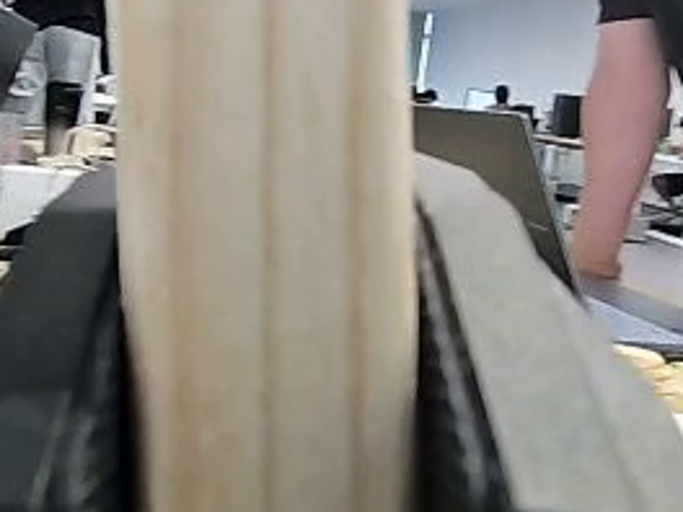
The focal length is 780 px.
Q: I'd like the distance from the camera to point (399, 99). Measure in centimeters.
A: 6.2 cm
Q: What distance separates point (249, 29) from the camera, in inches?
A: 2.3 in
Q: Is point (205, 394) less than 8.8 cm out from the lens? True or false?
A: true
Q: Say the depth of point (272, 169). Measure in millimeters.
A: 61 mm
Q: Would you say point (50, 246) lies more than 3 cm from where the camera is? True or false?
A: true
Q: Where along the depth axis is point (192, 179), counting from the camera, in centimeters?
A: 6.0 cm
